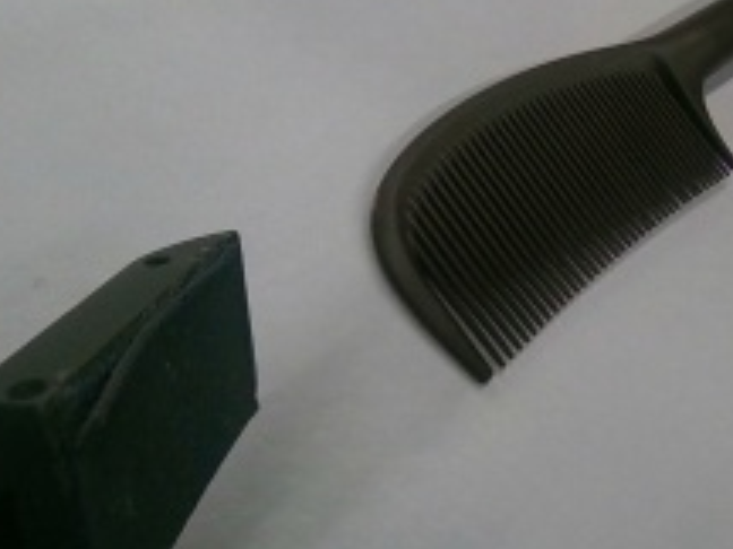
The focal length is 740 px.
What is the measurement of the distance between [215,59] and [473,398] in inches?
3.58

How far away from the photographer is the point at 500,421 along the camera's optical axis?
0.146 metres

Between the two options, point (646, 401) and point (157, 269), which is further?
point (646, 401)

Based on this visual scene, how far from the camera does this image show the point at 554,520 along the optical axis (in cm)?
13.9

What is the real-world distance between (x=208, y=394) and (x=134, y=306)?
0.016 metres

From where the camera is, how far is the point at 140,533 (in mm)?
77

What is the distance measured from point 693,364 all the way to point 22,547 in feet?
0.468

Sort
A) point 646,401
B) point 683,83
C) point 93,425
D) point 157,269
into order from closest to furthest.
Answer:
point 93,425 < point 157,269 < point 646,401 < point 683,83

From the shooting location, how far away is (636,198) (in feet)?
0.580

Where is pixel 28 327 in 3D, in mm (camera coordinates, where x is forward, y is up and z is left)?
(132, -8, 53)

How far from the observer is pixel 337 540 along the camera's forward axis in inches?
5.05

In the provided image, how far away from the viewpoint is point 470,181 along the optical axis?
0.537ft

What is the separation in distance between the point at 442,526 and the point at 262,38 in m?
0.112

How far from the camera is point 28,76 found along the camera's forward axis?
0.152m

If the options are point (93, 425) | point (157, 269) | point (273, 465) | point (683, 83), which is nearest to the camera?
point (93, 425)

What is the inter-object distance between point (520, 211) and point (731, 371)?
0.214ft

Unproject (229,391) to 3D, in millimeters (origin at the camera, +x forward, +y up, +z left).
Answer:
(96, -14, 16)

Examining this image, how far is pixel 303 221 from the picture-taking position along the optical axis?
0.154 m

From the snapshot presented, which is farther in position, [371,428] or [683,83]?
[683,83]

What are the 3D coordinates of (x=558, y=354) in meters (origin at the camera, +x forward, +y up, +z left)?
(0.156, -0.017, -0.042)

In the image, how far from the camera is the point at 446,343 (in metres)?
0.149

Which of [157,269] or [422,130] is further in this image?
[422,130]

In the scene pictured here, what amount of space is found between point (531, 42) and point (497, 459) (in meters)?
0.116
